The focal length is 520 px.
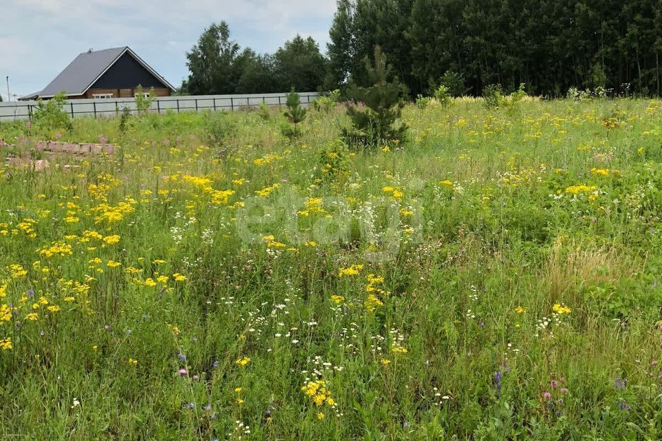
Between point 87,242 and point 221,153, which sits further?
point 221,153

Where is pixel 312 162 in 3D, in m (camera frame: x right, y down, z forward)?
(-0.30, -0.95, 8.45)

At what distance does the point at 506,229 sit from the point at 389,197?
1444 mm

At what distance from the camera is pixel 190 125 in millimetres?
17250

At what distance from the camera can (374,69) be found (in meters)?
10.4

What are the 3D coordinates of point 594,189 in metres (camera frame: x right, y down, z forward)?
(2.78, -0.32, 5.48)

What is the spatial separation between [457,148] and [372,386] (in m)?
7.60

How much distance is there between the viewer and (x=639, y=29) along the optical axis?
25.9 metres

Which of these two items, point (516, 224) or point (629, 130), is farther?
point (629, 130)

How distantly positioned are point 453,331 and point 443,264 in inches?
47.6

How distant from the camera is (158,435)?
8.20 ft

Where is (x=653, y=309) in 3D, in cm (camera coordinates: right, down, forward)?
(209, 58, 337)

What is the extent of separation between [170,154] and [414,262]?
22.9ft

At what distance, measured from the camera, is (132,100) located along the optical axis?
34781mm

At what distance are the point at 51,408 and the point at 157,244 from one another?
2159mm

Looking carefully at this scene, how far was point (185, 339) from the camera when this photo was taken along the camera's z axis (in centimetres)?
296

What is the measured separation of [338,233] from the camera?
492 cm

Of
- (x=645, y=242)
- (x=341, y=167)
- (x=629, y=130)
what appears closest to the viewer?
(x=645, y=242)

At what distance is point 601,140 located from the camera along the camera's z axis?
881cm

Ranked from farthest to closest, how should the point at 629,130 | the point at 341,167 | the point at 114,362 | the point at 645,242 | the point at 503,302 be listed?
the point at 629,130, the point at 341,167, the point at 645,242, the point at 503,302, the point at 114,362

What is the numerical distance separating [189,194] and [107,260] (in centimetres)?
231

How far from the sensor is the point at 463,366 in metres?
2.89

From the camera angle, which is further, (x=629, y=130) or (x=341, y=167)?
(x=629, y=130)
